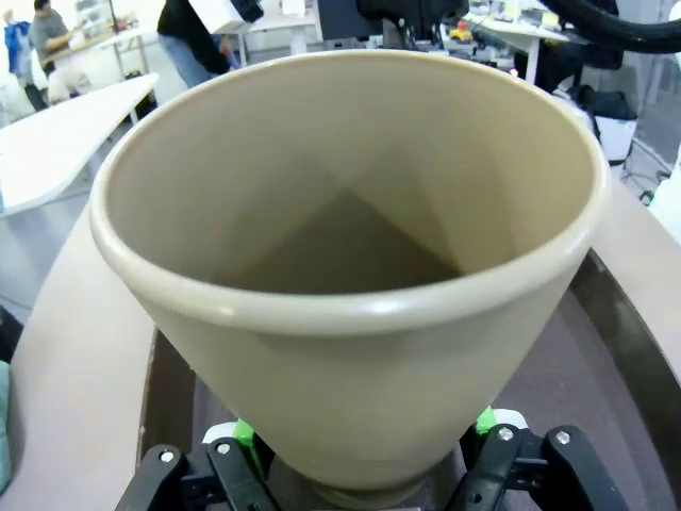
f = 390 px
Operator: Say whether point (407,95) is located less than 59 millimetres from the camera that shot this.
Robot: no
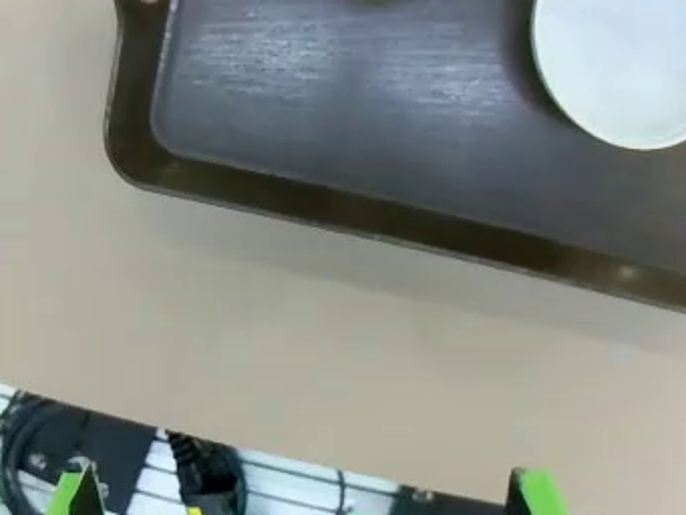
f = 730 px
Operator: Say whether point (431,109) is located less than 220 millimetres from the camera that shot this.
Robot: no
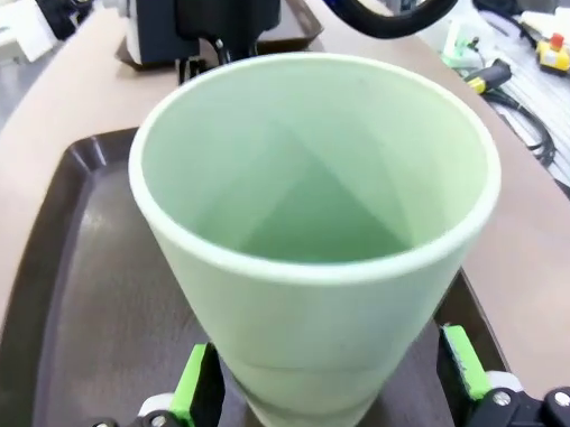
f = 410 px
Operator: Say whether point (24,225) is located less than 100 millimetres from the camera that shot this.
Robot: no
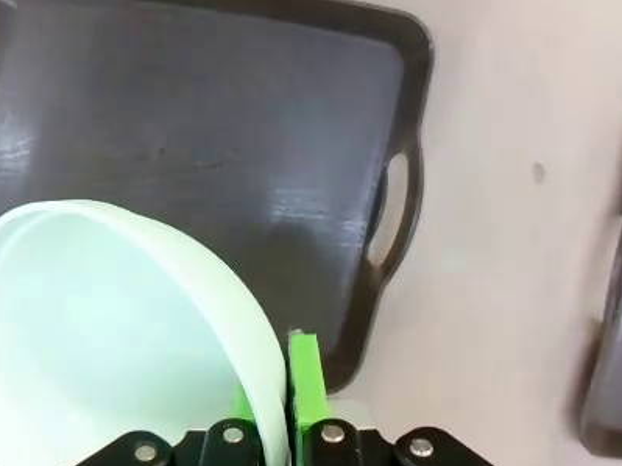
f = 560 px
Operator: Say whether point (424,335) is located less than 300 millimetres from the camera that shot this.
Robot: no
